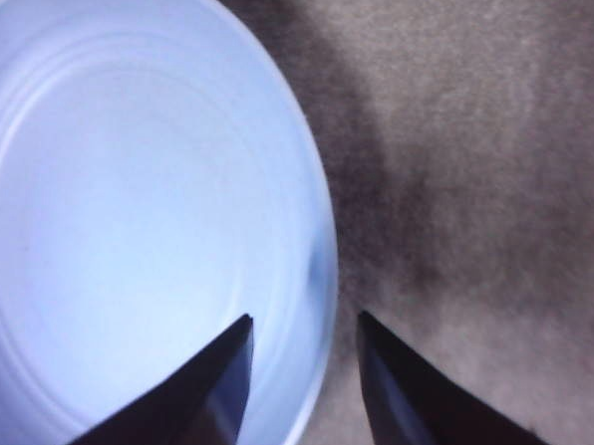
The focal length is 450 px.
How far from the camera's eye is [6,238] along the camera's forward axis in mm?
199

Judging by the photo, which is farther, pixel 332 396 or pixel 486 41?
pixel 332 396

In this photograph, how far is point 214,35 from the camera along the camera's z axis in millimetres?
157

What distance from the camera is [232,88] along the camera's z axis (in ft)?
0.522

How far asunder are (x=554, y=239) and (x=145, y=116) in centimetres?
14.6

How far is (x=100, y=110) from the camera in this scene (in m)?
0.183

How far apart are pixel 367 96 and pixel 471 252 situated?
5.7 centimetres

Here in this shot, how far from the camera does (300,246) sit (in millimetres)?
148

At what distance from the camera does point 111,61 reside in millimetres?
179

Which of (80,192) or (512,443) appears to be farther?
(80,192)

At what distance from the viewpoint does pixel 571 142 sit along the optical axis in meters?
0.120

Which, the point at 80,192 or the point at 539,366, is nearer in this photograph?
the point at 539,366

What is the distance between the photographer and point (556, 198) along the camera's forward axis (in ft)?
0.401

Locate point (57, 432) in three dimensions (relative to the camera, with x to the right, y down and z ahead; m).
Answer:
(-0.094, 0.083, 0.180)

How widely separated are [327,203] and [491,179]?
1.86 inches

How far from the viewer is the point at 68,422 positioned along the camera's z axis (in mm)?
182

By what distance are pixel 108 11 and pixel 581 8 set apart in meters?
0.157

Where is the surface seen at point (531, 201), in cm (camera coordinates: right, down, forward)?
(6.5, -0.6, 12.5)

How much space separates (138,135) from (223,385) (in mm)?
119

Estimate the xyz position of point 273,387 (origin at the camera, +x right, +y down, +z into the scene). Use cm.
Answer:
(-0.8, 5.5, 15.1)

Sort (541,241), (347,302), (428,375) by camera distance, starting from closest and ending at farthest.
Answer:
(428,375)
(541,241)
(347,302)

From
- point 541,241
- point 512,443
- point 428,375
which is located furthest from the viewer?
point 541,241

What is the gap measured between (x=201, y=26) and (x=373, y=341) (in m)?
0.121
